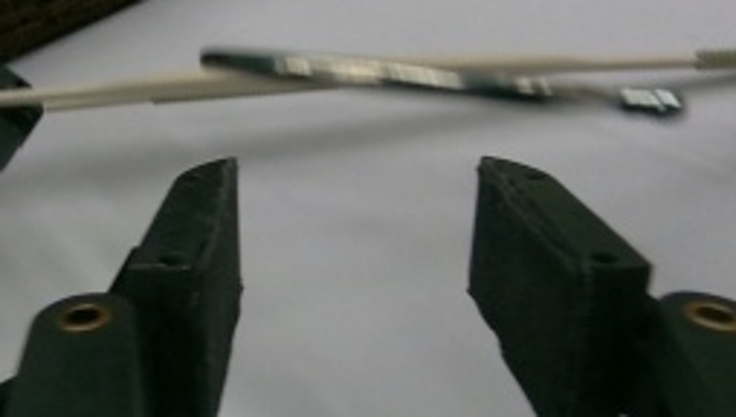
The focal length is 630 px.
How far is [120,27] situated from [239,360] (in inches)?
9.89

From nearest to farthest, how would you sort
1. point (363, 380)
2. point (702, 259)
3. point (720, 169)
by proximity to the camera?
point (363, 380) < point (702, 259) < point (720, 169)

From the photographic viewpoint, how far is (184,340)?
0.075 meters

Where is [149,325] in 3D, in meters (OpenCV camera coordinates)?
(-0.026, 0.014, 0.074)

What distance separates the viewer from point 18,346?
8.05 inches

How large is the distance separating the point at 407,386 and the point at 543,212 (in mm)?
111

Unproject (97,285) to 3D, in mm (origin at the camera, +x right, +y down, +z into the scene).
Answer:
(-98, 28, 220)

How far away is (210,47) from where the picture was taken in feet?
1.086

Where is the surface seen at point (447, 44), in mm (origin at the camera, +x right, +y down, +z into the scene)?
(38, -80, 308)

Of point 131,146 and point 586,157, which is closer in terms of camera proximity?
point 586,157

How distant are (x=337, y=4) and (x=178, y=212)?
28.9cm

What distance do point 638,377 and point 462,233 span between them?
14.7 centimetres

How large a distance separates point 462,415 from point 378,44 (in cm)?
19.6

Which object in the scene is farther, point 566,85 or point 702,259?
point 566,85

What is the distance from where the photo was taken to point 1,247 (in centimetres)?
23.8

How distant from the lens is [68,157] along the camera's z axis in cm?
27.5

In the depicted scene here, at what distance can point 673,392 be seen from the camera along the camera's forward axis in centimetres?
6.7

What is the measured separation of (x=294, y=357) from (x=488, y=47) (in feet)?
0.599

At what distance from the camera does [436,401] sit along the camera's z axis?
0.181 m

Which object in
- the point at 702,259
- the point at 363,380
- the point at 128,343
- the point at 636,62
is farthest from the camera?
the point at 636,62

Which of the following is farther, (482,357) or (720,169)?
(720,169)

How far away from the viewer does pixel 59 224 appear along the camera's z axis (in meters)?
0.245

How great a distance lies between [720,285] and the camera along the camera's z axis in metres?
0.201
